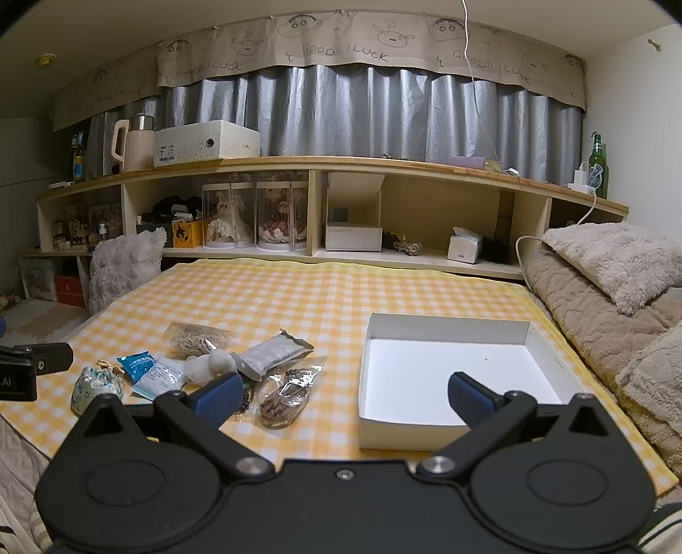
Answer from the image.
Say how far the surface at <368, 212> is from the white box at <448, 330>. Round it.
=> I'd say 59 centimetres.
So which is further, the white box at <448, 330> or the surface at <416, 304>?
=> the surface at <416, 304>
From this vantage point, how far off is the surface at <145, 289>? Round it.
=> It's about 66 centimetres away.
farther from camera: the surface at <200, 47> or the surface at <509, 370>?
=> The surface at <200, 47> is deeper.
